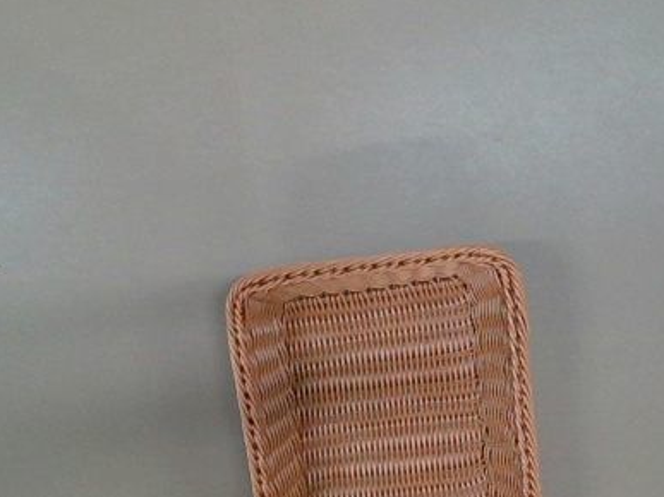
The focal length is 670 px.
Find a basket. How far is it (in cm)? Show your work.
Position in the image: (383, 367)
Edges: (249, 462), (534, 430)
Size in the image = √((534 − 249)² + (462 − 430)²) = 287 px
Physical size ≈ 24.0 cm
Distance from the camera = focal length × physical size / size in the image = 670 × 24.0 / 287 = 56.0 cm
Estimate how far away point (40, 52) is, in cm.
57.8
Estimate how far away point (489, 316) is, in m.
0.570
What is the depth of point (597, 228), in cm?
58.7
